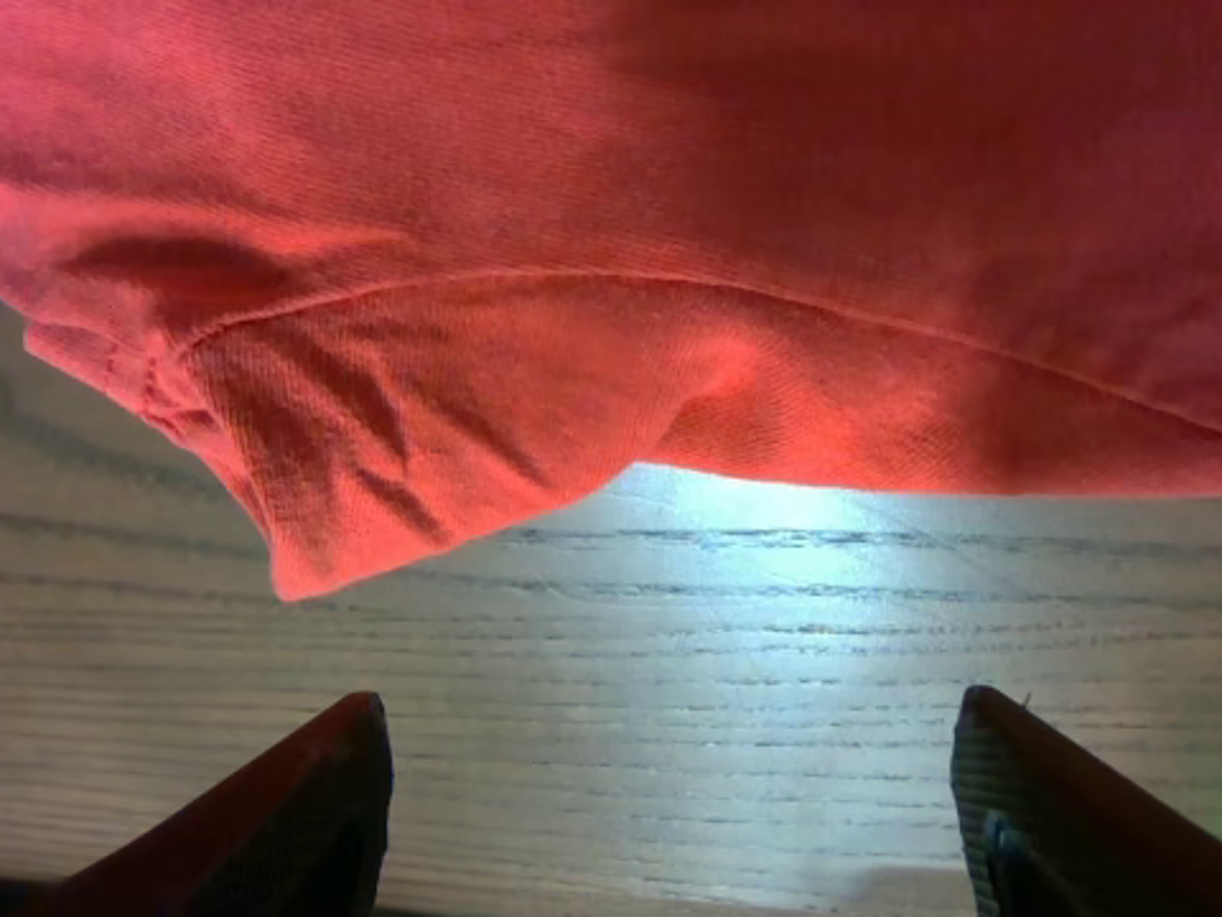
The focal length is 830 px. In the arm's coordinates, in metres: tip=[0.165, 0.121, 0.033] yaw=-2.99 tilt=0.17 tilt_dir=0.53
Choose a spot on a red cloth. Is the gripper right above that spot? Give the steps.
Red cloth: at (462, 253)
Where the gripper would land: (714, 524)
Error right in the image ≈ -0.034 m
Error up in the image ≈ 0.048 m
Image right, in the arm's axes = (cos(yaw), sin(yaw)) = (cos(-2.99), sin(-2.99)) = (-0.989, -0.151)
Image up, in the arm's axes = (-sin(yaw), cos(yaw)) = (0.151, -0.989)
Move = error right · image right + error up · image up = -0.034 · (-0.989, -0.151) + 0.048 · (0.151, -0.989) = (0.041, -0.042) m
Target = tip + move = (0.165, 0.121) + (0.041, -0.042) = (0.206, 0.079) m
Length of the move = √(0.041² + (-0.042)²) = 0.059 m
Lined up (within 0.02 m)? 0.059 ≥ 0.02, so no
